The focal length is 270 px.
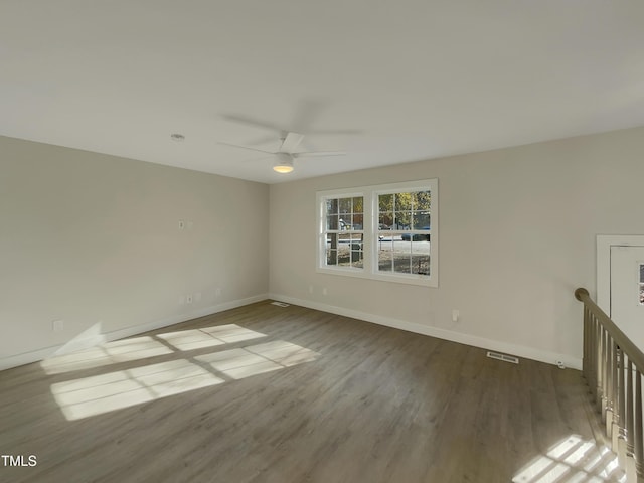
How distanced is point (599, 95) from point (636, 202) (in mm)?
1383

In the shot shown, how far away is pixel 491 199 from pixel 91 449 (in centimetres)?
456

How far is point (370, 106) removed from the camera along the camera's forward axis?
7.39 feet

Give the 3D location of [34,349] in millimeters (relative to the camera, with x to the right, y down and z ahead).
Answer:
(-3369, 1268, 3150)

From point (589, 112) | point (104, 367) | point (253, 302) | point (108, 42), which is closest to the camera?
point (108, 42)

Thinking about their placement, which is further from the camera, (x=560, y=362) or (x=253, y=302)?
(x=253, y=302)

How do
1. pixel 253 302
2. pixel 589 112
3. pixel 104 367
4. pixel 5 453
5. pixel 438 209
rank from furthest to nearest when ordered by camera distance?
pixel 253 302, pixel 438 209, pixel 104 367, pixel 589 112, pixel 5 453

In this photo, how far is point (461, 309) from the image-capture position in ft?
12.0

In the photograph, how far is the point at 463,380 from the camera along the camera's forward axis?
2.75 m

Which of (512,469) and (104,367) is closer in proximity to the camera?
(512,469)

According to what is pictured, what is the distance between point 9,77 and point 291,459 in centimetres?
324

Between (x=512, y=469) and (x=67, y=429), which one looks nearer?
(x=512, y=469)

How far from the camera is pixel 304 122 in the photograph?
102 inches

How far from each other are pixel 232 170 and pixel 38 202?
2436mm

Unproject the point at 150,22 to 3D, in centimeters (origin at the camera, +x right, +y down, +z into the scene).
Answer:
(-87, -111, 136)

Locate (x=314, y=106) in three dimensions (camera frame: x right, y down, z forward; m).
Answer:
(-0.06, -1.14, 2.27)

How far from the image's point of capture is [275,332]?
404cm

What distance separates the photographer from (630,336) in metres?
2.72

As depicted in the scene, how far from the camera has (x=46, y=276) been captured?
10.6 feet

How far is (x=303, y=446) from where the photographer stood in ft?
6.30

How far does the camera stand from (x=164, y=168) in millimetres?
4254

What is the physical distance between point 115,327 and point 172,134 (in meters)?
2.84

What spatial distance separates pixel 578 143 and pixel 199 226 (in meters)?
5.32
